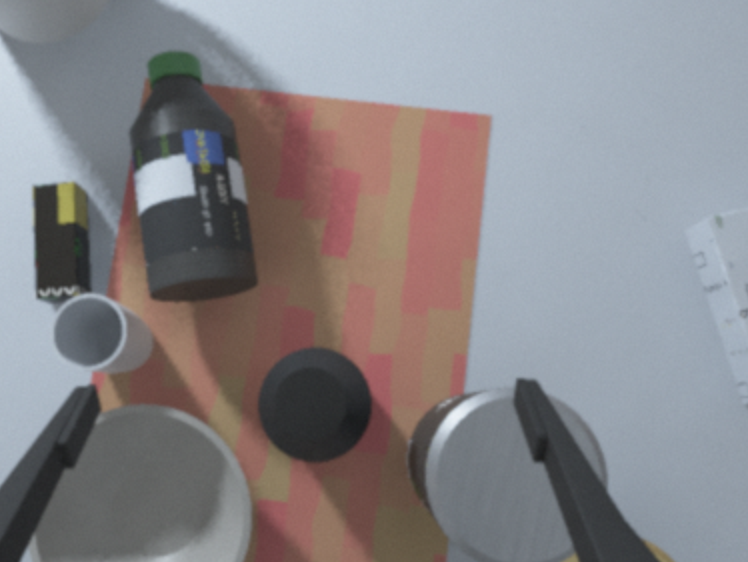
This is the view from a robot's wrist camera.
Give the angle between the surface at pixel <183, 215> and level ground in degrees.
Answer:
about 1 deg
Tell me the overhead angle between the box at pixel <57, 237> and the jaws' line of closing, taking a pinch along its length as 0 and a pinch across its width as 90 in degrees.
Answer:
about 85 deg
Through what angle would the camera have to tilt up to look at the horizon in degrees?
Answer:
about 79 deg
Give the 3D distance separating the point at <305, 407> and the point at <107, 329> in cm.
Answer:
about 17 centimetres
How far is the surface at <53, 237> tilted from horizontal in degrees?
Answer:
about 0 deg
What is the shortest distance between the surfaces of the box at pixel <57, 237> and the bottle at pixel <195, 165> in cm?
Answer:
about 4 centimetres
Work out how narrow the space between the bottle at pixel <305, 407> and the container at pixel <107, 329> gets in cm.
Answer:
about 7 centimetres
